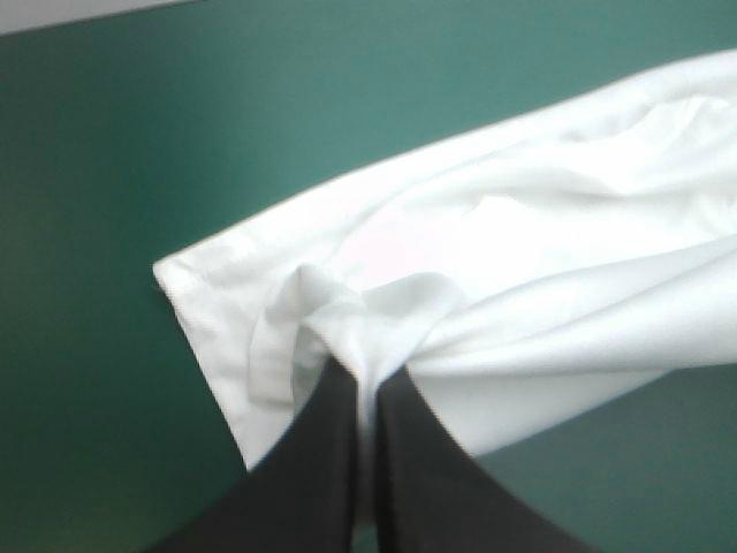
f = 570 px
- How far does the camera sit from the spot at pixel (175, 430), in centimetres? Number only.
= 31.2
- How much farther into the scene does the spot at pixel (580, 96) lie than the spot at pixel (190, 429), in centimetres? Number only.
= 8.5
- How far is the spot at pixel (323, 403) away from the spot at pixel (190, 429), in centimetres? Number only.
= 24.6
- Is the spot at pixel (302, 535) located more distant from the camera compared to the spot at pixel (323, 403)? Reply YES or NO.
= NO.
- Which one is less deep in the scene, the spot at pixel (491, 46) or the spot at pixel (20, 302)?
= spot at pixel (20, 302)
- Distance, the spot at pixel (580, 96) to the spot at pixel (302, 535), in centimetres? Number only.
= 39.5
